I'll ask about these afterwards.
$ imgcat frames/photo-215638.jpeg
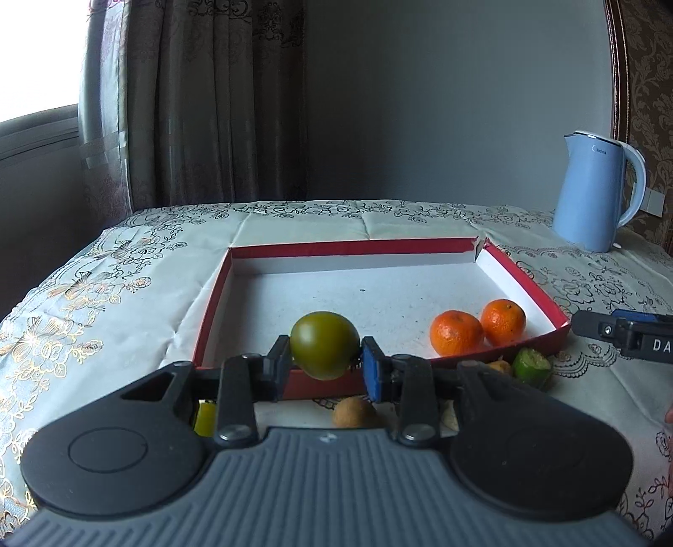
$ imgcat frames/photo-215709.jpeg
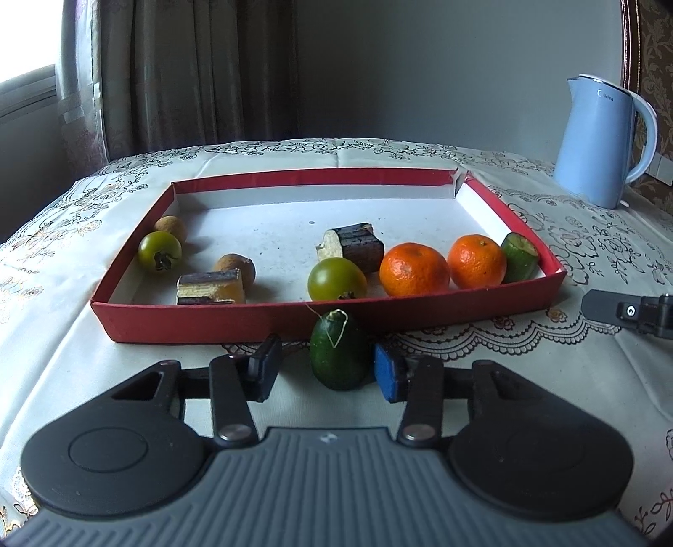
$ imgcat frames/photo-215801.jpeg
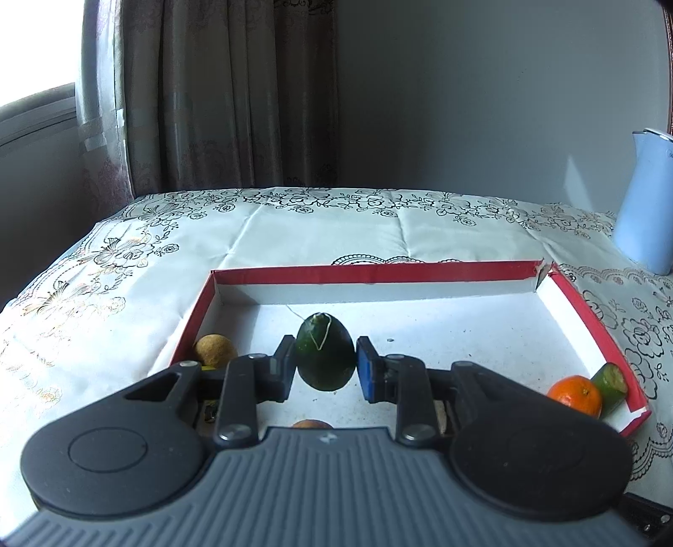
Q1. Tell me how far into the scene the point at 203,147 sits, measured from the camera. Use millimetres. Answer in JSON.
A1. {"result_mm": 652}

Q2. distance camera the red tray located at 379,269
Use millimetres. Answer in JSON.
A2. {"result_mm": 255}

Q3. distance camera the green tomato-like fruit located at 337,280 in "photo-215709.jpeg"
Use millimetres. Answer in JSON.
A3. {"result_mm": 170}

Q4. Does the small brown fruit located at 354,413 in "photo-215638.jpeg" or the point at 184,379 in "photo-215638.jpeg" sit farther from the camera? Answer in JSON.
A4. {"result": "small brown fruit located at 354,413 in \"photo-215638.jpeg\""}

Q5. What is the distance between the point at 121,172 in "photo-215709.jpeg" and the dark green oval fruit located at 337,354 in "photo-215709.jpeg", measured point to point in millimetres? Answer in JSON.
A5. {"result_mm": 505}

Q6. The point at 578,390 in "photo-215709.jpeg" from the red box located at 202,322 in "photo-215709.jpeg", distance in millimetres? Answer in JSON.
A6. {"result_mm": 221}

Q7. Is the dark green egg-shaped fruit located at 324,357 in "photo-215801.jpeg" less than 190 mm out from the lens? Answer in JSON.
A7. {"result": true}

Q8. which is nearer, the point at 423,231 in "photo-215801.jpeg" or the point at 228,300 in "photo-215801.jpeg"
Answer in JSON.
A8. {"result": "point at 228,300 in \"photo-215801.jpeg\""}

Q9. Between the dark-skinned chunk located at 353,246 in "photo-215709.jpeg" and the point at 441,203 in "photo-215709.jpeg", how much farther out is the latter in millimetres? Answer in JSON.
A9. {"result_mm": 125}

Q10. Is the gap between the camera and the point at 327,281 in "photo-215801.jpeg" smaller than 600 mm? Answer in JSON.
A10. {"result": true}

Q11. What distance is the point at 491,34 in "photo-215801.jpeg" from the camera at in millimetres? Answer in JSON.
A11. {"result_mm": 709}

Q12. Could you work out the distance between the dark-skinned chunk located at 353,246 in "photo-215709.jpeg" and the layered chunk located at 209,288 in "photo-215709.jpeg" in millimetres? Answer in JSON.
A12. {"result_mm": 92}

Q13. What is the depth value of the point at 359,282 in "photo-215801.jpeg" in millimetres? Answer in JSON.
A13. {"result_mm": 257}

